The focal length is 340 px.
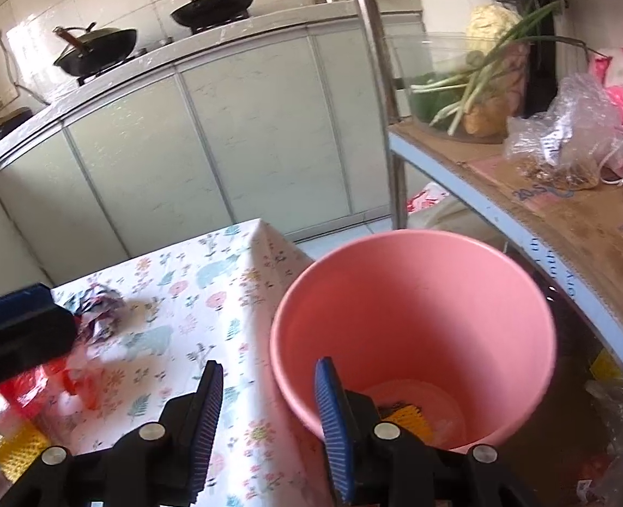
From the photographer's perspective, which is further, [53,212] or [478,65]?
[53,212]

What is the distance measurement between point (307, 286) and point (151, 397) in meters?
0.166

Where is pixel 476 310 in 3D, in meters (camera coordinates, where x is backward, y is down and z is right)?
(-0.315, 0.055, 0.172)

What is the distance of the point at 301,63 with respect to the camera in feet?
2.834

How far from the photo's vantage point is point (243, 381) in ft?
0.734

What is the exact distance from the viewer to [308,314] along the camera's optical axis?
294 millimetres

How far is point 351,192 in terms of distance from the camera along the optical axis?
1139 mm

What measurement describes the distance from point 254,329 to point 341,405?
185 millimetres

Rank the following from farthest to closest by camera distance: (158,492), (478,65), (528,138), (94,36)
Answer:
1. (94,36)
2. (478,65)
3. (528,138)
4. (158,492)

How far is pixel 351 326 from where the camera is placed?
0.347 m

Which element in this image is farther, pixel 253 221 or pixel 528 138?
pixel 253 221

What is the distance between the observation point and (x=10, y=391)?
0.183 meters

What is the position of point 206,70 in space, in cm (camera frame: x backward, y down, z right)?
(-81.5, -52.2, -27.7)

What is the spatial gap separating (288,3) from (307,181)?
87.6 centimetres

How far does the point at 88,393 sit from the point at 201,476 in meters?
0.243

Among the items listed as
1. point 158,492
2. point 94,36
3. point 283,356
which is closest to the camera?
point 158,492

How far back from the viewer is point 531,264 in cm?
29.3

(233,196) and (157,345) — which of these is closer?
(157,345)

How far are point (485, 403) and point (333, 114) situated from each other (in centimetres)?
89.1

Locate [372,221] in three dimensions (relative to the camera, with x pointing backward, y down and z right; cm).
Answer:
(-122.3, -11.9, 22.3)

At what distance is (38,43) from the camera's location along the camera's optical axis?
0.936 m

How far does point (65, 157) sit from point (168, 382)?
0.962 m

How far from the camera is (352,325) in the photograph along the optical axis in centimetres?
34.7
